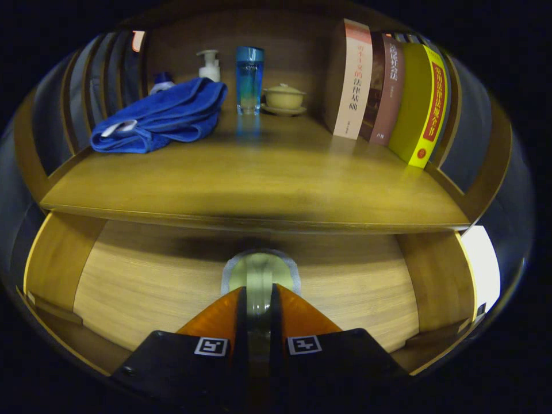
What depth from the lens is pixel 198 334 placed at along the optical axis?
66mm

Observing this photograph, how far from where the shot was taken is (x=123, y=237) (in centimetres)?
20.9

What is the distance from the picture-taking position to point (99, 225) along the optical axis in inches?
7.92

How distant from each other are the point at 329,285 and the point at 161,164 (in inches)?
9.49

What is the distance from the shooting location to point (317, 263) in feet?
0.729

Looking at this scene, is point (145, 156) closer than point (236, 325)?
No

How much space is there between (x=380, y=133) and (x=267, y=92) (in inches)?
8.68

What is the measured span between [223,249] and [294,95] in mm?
325

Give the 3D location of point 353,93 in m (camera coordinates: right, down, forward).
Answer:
(0.119, -0.191, 0.209)

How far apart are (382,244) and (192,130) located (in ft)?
1.061

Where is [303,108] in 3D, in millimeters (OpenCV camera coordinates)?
(62, -233, 337)

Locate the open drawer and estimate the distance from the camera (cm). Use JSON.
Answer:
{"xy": [154, 287], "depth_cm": 16.7}

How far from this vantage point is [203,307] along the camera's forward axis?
16.3 cm

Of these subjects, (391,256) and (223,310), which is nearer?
(223,310)

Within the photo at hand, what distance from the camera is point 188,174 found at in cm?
14.9

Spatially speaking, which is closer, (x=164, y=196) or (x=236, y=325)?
(x=236, y=325)

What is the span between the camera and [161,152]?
0.181m

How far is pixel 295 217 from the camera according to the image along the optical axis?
12.3 centimetres
